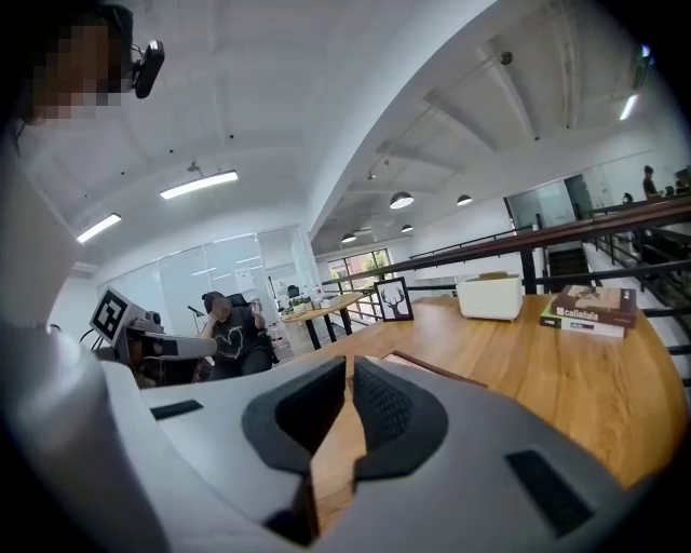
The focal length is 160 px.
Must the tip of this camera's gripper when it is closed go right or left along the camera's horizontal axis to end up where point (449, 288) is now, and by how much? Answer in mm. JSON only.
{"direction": "right", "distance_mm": 727}

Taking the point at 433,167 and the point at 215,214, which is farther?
the point at 433,167

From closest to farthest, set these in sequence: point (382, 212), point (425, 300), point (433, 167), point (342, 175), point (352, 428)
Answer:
point (352, 428), point (425, 300), point (342, 175), point (433, 167), point (382, 212)

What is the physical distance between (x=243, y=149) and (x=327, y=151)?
1.669 m

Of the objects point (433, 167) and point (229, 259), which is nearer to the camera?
point (229, 259)

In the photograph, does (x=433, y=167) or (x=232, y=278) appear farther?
(x=433, y=167)

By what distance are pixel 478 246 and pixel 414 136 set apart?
146.76 inches

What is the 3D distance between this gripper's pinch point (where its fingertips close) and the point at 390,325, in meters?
0.663

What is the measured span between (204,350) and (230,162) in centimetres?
360.7

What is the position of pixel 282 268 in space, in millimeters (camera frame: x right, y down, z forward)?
(-1435, -182, 3471)

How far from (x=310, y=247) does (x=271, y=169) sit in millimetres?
1874

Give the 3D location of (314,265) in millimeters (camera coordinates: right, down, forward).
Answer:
(-702, -248, 3485)

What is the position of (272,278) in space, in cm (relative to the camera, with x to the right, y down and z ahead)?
(-160.7, 3.3, 334.1)

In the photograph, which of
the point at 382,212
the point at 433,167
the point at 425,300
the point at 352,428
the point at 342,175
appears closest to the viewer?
the point at 352,428

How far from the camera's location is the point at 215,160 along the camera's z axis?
6.749 ft

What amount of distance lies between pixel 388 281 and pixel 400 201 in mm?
2922

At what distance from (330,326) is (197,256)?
9.835 feet

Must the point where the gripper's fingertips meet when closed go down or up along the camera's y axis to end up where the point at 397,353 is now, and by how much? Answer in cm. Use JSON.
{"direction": "down", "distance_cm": 10.9}

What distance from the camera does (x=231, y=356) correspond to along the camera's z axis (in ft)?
3.971

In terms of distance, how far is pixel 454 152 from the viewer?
339.2cm

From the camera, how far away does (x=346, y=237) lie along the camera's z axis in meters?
5.525

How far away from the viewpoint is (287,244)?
11.577ft

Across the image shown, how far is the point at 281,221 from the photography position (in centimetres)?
323.5

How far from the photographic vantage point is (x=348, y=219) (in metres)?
5.617

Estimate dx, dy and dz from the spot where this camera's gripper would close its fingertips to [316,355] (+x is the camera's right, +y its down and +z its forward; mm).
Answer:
(-114, 265, 504)

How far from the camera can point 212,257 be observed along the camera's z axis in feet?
8.833

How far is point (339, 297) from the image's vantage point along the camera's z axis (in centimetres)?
175.8
